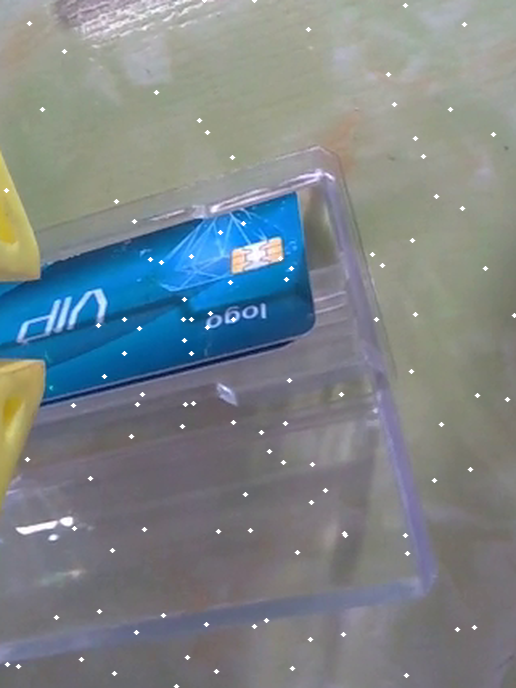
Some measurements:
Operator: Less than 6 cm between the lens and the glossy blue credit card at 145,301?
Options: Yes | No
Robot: No
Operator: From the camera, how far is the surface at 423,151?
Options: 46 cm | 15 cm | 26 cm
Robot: 15 cm
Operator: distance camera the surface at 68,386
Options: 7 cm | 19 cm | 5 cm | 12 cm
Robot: 12 cm
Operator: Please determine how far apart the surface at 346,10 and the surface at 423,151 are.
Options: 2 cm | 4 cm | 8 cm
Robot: 4 cm
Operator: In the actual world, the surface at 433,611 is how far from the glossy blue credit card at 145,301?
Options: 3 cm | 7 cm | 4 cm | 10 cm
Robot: 10 cm
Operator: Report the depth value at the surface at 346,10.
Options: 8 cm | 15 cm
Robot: 15 cm
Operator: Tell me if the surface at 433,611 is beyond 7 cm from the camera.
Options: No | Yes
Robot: Yes
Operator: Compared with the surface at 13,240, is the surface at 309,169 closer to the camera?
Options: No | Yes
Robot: No
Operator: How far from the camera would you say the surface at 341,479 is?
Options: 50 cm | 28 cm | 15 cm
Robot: 15 cm
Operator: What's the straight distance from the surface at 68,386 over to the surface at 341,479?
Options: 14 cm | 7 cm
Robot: 7 cm
